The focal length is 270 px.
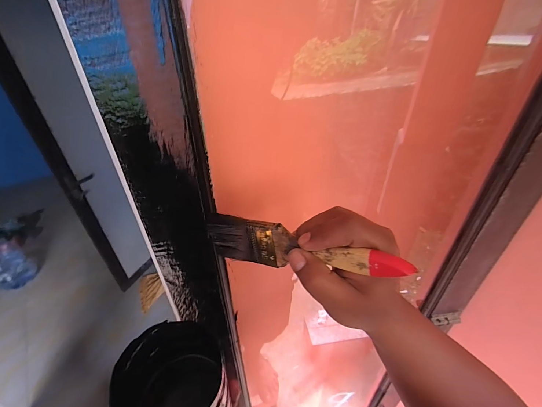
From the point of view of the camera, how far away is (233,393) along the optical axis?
0.980 feet

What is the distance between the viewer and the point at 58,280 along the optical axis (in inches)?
74.85

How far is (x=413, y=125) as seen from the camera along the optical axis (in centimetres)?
122.7

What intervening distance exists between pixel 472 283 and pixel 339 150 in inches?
87.03

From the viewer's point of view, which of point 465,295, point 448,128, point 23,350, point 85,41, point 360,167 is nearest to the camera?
point 85,41

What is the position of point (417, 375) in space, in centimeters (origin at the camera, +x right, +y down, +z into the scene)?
(14.4, 16.8, 26.6)

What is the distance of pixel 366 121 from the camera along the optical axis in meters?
2.147

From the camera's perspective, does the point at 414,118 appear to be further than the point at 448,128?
Yes

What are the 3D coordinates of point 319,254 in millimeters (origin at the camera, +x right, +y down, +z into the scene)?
(38, 40, 212)

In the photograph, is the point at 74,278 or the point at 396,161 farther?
the point at 74,278

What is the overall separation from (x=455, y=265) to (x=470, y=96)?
912mm

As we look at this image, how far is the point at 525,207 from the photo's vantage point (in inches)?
13.41

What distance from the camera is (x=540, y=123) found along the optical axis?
0.267 m

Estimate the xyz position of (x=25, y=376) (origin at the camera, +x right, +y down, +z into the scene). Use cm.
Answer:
(-127.2, 89.3, 140.6)

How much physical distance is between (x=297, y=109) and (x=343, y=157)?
2.062 feet

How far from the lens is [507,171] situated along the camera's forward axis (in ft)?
0.995

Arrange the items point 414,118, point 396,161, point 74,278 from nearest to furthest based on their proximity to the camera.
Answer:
point 414,118
point 396,161
point 74,278

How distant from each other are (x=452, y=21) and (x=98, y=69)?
1218 millimetres

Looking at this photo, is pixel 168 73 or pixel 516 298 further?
pixel 516 298

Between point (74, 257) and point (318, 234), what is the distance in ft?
7.801

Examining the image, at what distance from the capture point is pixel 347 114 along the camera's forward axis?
2.290 metres

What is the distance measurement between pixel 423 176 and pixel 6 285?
2.633 m

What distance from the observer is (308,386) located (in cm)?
134.1
